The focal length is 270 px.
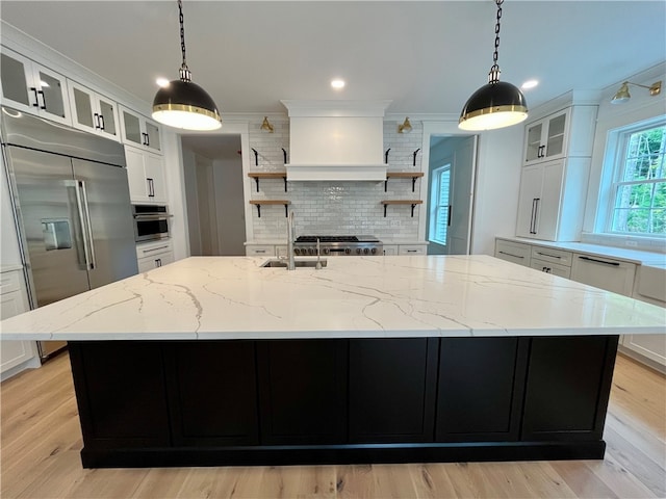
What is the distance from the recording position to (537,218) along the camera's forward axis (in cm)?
370

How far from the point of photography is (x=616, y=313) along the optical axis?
1.13 metres

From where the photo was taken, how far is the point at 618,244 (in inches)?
117

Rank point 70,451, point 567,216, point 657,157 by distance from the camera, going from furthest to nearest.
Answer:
point 567,216, point 657,157, point 70,451

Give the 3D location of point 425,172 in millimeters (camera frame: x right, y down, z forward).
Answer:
(1334, -1123, 3961)

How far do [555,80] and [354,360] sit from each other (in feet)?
11.6

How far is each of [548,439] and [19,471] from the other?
2.64 m

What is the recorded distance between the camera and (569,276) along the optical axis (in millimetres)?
2889

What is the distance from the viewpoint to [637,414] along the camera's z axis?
5.72 feet

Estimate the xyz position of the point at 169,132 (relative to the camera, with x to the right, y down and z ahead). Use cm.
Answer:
(-227, -162, 378)

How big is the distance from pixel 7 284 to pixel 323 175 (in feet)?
9.78

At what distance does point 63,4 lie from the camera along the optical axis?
5.81ft

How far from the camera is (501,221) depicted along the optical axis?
13.5 ft

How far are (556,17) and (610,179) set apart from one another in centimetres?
219

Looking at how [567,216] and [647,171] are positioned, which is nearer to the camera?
[647,171]

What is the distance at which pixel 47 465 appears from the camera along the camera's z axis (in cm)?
139

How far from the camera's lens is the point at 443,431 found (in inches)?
53.4

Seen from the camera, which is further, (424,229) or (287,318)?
(424,229)

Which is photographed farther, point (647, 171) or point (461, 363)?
point (647, 171)

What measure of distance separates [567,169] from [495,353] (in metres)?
3.19

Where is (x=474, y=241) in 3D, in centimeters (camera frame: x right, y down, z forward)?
(214, -12, 414)

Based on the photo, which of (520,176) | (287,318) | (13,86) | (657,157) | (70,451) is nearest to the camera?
(287,318)

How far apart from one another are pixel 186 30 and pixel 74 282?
2.28 meters
